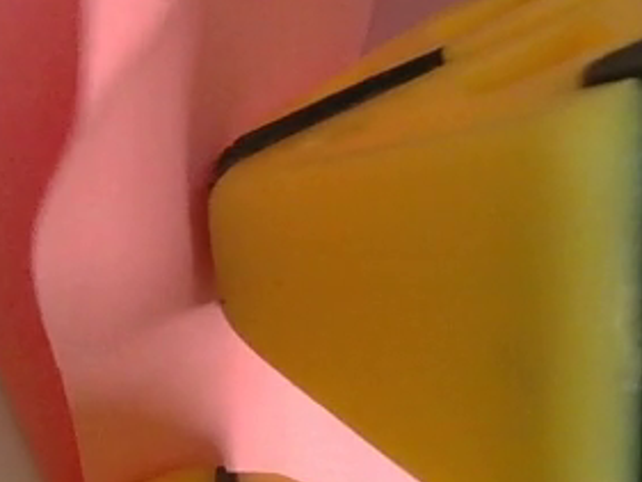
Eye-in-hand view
In this image, the depth of pixel 149,147 is roughly 8.7 centimetres.
Ranking pixel 268,35 and pixel 464,81 by depth, the farther comes out as pixel 268,35.
Pixel 124,241 lies at roughly 8.7 centimetres from the camera.
From where the picture was taken, pixel 236,33 is about 9.4 centimetres away.
Looking through the camera, pixel 346,39 is about 10.9 centimetres away.
